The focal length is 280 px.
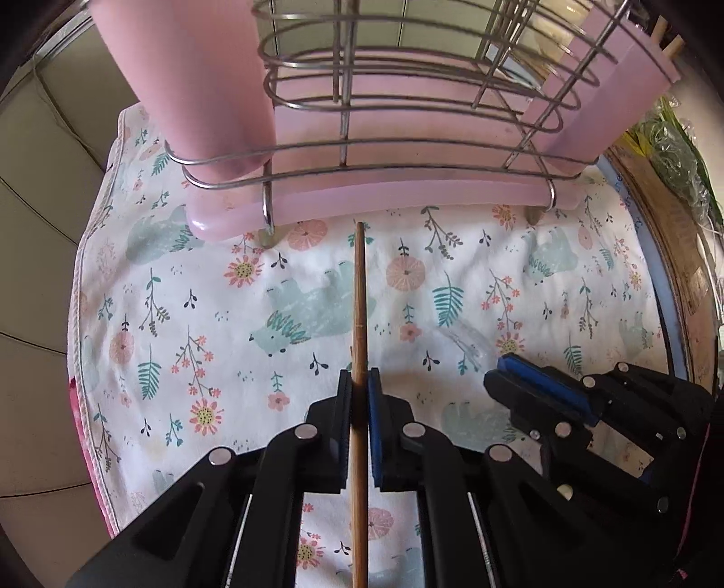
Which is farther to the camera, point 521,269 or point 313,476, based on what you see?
point 521,269

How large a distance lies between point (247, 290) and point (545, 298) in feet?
0.60

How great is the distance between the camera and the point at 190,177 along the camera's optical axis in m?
0.11

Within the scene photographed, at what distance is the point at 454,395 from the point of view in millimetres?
137

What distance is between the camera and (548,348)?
147mm

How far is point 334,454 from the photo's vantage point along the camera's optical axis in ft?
0.25

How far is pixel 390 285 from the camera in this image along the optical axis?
0.15 metres

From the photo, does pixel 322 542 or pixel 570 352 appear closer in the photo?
pixel 322 542

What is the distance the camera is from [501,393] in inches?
4.59

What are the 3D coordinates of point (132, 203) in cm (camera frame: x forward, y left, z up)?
(14.9, 17.4, 8.0)

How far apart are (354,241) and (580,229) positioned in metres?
0.19

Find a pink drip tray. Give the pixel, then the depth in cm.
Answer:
[407,199], 13.4 cm

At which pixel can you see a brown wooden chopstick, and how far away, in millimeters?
[359,294], 134 millimeters

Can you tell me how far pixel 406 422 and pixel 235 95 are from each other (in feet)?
0.45

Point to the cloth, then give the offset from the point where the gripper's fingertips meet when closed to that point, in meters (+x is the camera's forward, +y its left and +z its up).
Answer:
(497, 281), offset (0.022, -0.083, 0.051)

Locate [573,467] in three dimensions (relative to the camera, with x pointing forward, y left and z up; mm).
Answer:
(67, -79, -59)

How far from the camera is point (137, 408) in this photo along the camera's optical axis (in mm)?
118

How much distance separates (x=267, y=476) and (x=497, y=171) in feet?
0.57

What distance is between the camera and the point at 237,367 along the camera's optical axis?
0.434ft

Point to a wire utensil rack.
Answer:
[343, 149]

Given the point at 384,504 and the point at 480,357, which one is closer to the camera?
the point at 384,504
